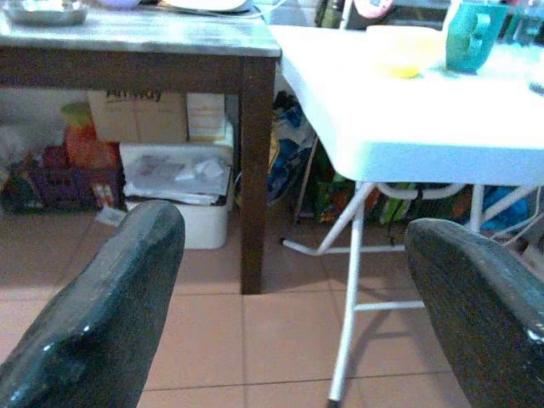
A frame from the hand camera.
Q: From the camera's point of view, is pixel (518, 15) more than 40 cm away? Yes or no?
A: Yes.
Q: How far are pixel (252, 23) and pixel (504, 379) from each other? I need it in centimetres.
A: 94.4
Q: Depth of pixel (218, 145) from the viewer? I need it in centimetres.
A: 121.8
